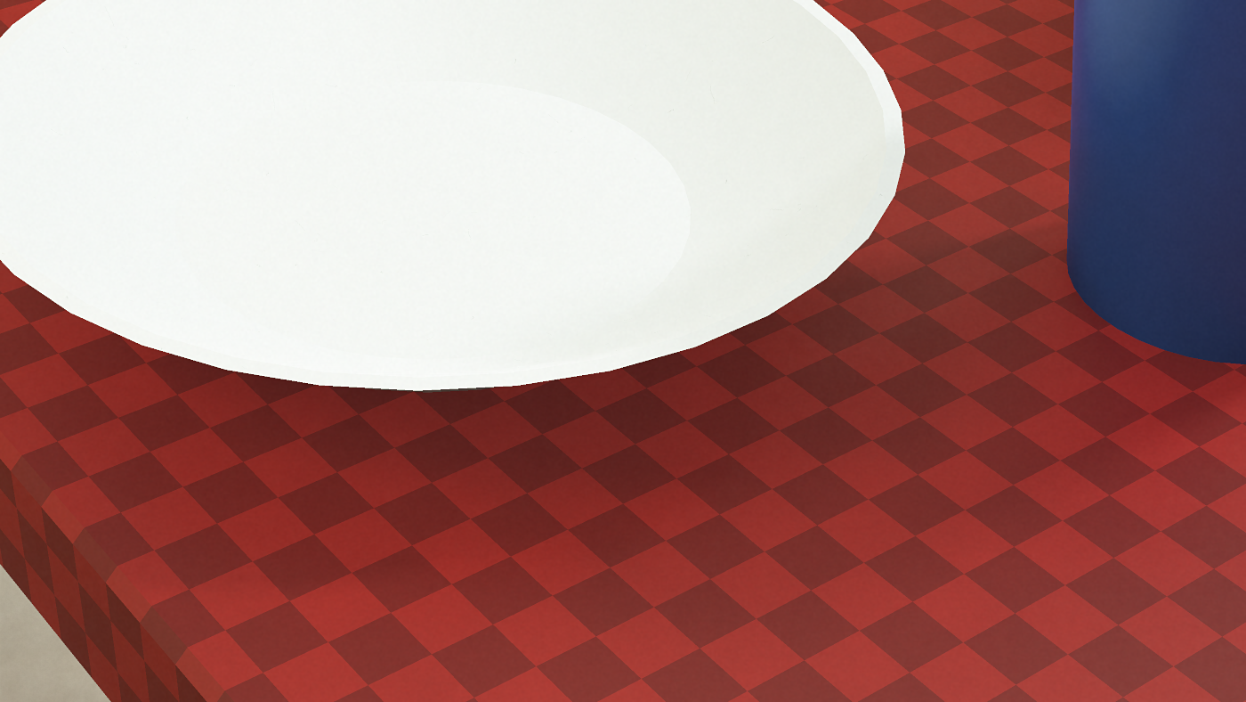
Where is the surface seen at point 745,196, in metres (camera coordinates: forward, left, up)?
(0.379, -0.020, 0.026)

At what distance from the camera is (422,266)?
0.37 meters

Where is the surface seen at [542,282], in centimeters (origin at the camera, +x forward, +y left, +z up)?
(36.4, 1.3, 1.1)

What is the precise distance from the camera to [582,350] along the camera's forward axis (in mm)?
340

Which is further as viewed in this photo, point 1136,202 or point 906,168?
point 906,168

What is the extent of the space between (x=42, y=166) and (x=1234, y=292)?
18.9 centimetres

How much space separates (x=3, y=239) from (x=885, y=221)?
0.15 meters

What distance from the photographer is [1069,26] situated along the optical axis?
45.0 centimetres

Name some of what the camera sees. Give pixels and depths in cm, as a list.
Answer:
- plate [436,177]: 38.9 cm

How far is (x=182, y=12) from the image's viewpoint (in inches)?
16.03

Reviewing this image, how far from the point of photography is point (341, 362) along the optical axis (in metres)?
0.34

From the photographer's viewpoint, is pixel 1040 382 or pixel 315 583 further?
pixel 1040 382

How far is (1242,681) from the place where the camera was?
302 millimetres

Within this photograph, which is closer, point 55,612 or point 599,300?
point 55,612

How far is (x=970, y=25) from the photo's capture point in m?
0.45

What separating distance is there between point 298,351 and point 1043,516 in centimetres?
11.3

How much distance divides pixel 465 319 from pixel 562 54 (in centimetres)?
8.0

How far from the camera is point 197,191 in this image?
0.38 meters
